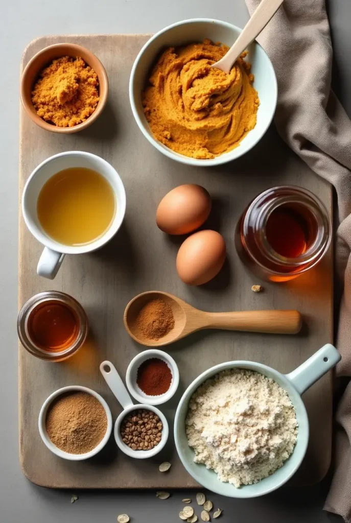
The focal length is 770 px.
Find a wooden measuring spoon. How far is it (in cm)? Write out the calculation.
Location: (208, 319)
Opposite edges: (123, 317), (301, 322)
Size in pixels = sqrt((301 - 123)^2 + (322 - 317)^2) = 178 px
Actual size ≈ 18.0 cm
Distance = focal length * actual size / size in pixels = 770 * 18.0 / 178 = 77.9 cm
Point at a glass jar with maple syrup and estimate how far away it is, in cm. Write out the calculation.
Location: (283, 233)
Opposite edges: (249, 266), (318, 199)
Size in pixels = sqrt((318 - 249)^2 + (266 - 199)^2) = 96 px
Actual size ≈ 9.5 cm
Distance = focal length * actual size / size in pixels = 770 * 9.5 / 96 = 76.2 cm
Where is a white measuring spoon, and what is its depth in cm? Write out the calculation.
Location: (129, 408)
Opposite edges: (104, 362), (152, 455)
Size in pixels = sqrt((152 - 104)^2 + (455 - 362)^2) = 105 px
Actual size ≈ 10.6 cm
Distance = focal length * actual size / size in pixels = 770 * 10.6 / 105 = 77.7 cm
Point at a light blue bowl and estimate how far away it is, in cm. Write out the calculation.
Location: (293, 392)
Opposite edges: (194, 478), (335, 350)
Size in pixels = sqrt((335 - 194)^2 + (478 - 350)^2) = 190 px
Actual size ≈ 18.2 cm
Distance = focal length * actual size / size in pixels = 770 * 18.2 / 190 = 73.8 cm
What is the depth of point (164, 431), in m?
0.77
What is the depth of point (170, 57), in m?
0.77
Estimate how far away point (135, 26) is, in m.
0.84
